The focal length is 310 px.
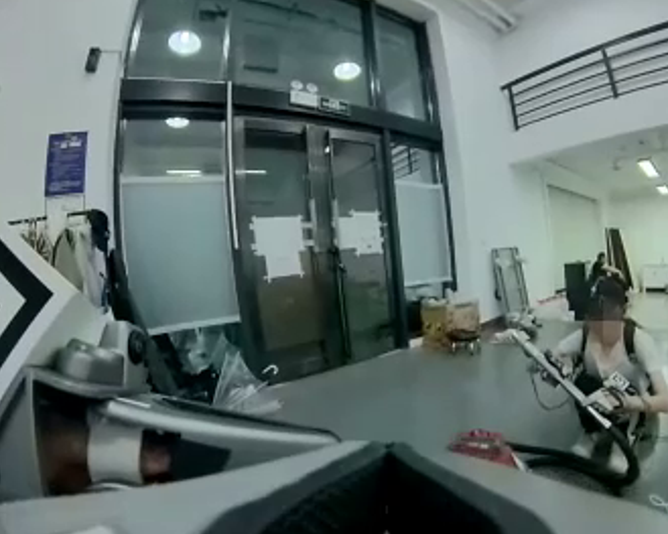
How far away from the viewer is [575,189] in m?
5.15

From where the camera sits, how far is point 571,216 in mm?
5107

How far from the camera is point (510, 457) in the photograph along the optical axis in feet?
2.15

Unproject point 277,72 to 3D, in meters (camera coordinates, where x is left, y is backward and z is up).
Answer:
(0.624, -2.901, 1.972)

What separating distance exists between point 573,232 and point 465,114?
147.25 inches

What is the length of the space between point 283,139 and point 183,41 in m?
1.38

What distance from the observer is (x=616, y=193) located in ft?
18.57

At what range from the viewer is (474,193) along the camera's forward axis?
3.54 metres

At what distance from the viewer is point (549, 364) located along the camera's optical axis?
0.93m

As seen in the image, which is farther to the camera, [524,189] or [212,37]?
[524,189]

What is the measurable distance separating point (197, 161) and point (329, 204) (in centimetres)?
125.1

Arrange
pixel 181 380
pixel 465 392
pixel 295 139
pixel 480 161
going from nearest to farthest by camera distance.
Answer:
pixel 465 392
pixel 181 380
pixel 295 139
pixel 480 161

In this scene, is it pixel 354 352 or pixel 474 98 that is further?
pixel 474 98

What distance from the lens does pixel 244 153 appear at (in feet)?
8.81

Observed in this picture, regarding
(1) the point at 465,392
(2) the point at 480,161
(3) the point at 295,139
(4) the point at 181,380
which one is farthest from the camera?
(2) the point at 480,161

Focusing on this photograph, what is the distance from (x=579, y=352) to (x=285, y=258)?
2.35 metres

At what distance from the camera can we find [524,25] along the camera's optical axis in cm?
360.4

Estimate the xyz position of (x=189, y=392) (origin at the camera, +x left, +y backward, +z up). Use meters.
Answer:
(1.202, -2.330, -0.996)

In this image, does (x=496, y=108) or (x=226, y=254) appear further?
(x=496, y=108)

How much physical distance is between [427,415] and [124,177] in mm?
2874

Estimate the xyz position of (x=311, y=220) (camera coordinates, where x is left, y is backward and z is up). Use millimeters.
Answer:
(215, -2922, 442)

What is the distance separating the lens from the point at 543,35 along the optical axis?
11.012 ft

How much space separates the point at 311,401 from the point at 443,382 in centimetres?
104.3
